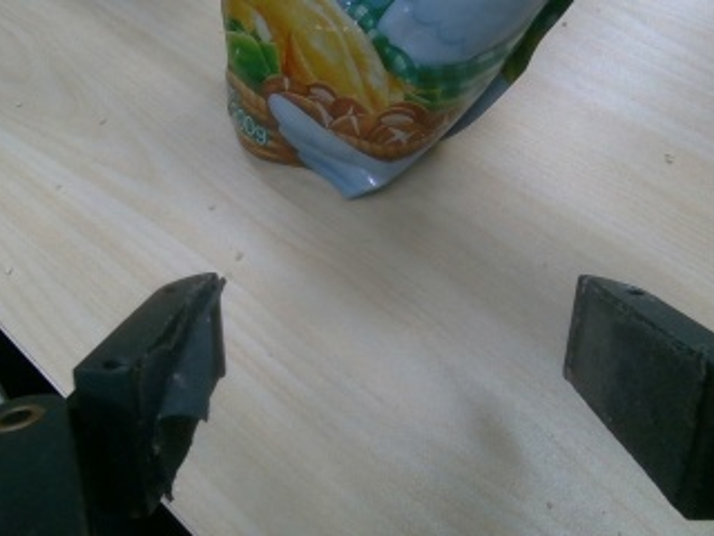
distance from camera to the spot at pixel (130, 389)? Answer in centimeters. Approximately 6.0 centimetres.
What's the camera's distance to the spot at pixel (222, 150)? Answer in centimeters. Approximately 17.0 centimetres.
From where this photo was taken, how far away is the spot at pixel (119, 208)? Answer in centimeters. Approximately 15.8 centimetres.
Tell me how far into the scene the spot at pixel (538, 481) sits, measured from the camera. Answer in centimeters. Approximately 12.2 centimetres.
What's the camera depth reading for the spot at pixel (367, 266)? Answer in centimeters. Approximately 14.9 centimetres.
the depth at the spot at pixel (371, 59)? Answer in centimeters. Approximately 12.0 centimetres.
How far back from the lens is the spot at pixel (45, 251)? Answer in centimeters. Approximately 15.0 centimetres.
